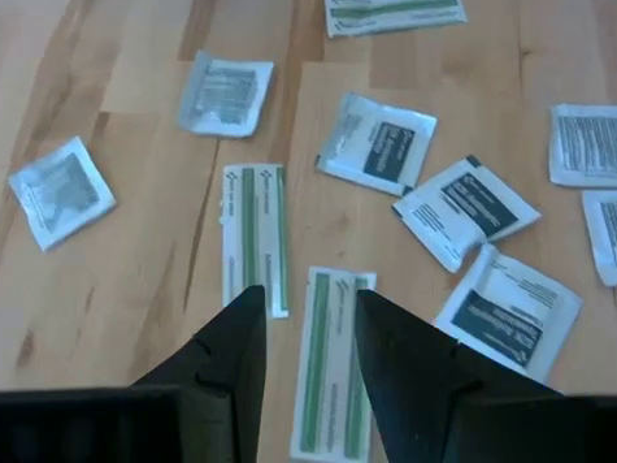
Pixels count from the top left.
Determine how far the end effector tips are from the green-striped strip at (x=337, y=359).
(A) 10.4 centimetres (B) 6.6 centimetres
A
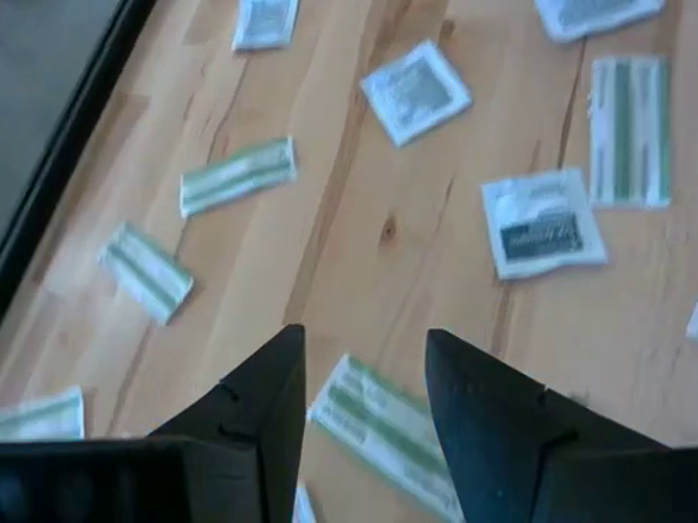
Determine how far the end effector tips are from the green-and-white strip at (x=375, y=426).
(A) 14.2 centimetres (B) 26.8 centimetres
A
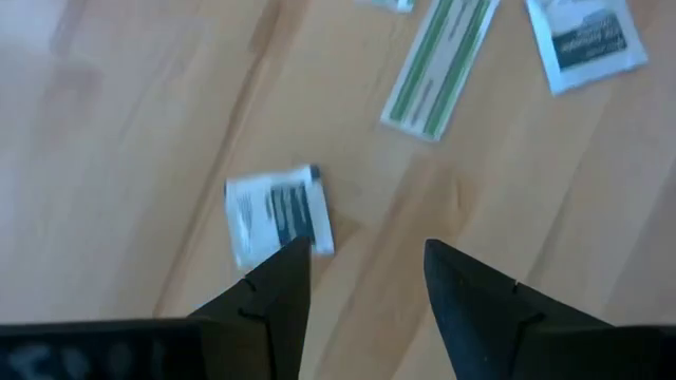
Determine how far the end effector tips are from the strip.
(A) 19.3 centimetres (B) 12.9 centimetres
B
